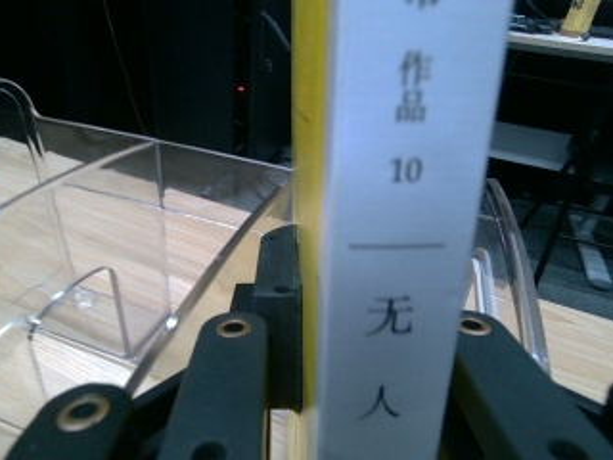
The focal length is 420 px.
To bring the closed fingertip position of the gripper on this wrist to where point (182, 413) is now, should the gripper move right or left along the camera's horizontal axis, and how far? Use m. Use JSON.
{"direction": "left", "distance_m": 0.021}

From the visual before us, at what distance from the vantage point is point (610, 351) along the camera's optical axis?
0.294 meters

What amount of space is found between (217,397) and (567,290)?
5.352 ft

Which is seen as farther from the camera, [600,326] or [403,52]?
[600,326]

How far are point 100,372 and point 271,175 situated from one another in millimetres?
154

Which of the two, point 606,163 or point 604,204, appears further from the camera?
point 604,204

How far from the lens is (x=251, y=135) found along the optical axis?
5.081 ft

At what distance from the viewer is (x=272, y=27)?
1.408 metres

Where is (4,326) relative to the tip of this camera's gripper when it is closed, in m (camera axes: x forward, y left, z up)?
(0.141, 0.194, -0.054)

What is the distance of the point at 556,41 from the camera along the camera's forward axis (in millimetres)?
1146

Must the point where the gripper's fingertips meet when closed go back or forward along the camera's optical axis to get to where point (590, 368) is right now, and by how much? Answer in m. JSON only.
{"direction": "forward", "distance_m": 0.166}

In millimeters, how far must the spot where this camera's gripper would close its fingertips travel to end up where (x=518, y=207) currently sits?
1963

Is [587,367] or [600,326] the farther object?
[600,326]

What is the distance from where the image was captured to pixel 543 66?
1.513 metres

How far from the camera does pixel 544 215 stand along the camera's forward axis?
5.907 feet

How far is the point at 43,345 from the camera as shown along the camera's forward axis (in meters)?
0.246

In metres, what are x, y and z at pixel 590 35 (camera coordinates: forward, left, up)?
(1.268, -0.855, 0.585)

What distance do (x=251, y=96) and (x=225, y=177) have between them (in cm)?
135.2

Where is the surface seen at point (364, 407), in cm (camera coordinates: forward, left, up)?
(5.5, -0.8, -2.3)

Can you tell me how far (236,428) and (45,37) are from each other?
1.380 m

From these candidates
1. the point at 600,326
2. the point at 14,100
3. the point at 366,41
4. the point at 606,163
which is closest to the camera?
the point at 366,41

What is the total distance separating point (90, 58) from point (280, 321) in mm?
1398

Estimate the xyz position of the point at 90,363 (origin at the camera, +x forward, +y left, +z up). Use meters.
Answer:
(0.240, 0.127, -0.078)

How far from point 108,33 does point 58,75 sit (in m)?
0.194

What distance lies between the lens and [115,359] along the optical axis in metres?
0.241

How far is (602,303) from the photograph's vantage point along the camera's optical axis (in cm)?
136.6

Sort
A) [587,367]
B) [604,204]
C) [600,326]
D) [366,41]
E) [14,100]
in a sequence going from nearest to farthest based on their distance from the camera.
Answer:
[366,41] < [14,100] < [587,367] < [600,326] < [604,204]
